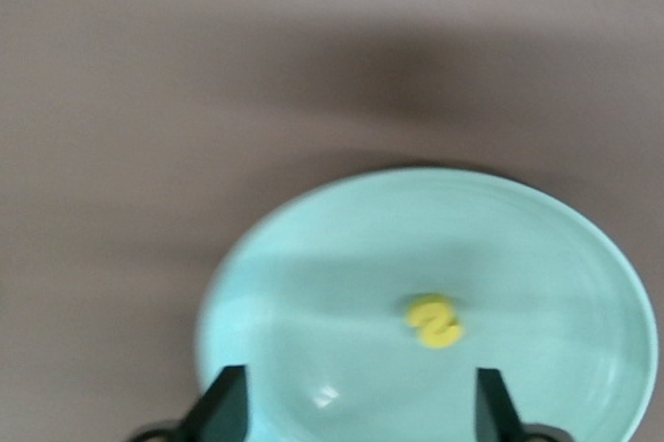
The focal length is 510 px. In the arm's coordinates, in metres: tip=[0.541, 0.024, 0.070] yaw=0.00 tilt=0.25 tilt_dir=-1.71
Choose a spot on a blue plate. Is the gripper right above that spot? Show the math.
Blue plate: pixel (362, 414)
Going straight down, the gripper lands at: (378, 283)
Error right in the picture ≈ -0.010 m
Error up in the picture ≈ -0.077 m
Picture right, in the arm's axes = (cos(yaw), sin(yaw)) = (cos(0.00), sin(0.00)) = (1.000, 0.000)
Picture up, in the arm's axes = (-sin(yaw), cos(yaw)) = (0.000, 1.000)
Move = error right · picture right + error up · picture up = -0.010 · (1.000, 0.000) + (-0.077) · (0.000, 1.000) = (-0.010, -0.077) m
New position = tip + move = (0.541, 0.024) + (-0.010, -0.077) = (0.531, -0.053) m
Distance to move = √((-0.010)² + (-0.077)²) = 0.078 m
Lined up (within 0.02 m)? 0.078 ≥ 0.02, so no
